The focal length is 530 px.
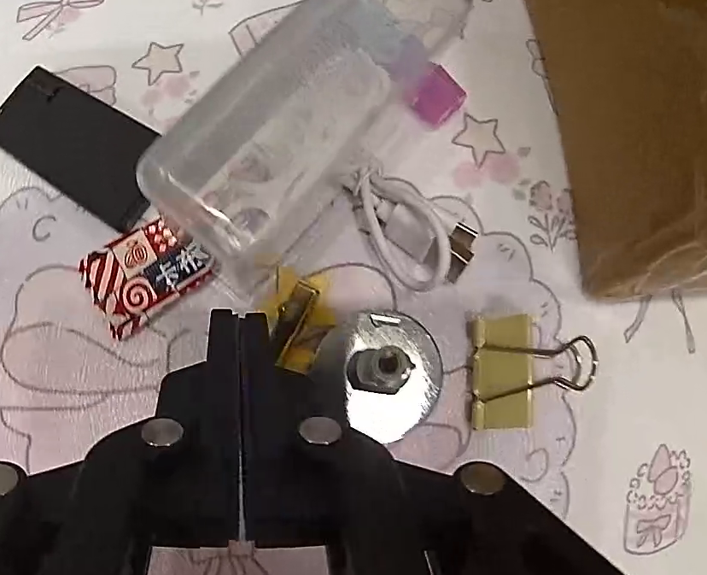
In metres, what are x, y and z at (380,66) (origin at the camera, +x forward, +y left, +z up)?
(0.099, -0.007, 0.044)

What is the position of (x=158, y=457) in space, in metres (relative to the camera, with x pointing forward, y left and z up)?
(0.076, 0.029, -0.028)

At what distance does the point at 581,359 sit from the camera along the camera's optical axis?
154mm

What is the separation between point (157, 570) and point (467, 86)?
182 millimetres

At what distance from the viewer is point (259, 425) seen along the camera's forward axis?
0.091 m

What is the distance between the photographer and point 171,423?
0.082 metres

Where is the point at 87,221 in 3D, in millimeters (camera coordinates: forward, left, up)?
(146, 81, 19)

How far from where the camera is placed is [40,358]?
0.446 ft

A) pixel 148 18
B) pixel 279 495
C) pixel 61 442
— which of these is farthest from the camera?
pixel 148 18

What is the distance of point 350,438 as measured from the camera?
0.088m

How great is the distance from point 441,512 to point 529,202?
114 mm

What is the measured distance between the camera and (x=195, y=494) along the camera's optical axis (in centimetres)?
7.5

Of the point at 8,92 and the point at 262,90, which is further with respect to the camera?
the point at 8,92

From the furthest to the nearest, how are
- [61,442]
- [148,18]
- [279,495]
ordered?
[148,18] → [61,442] → [279,495]

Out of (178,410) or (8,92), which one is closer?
(178,410)

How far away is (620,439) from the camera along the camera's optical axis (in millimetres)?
150

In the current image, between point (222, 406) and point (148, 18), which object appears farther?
point (148, 18)

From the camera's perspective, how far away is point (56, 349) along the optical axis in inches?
5.40

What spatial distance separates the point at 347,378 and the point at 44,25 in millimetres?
172

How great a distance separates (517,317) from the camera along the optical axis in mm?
145

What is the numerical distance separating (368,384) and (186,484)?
0.073m

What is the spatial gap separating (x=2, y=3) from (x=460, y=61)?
190 millimetres

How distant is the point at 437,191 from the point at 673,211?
0.075 metres
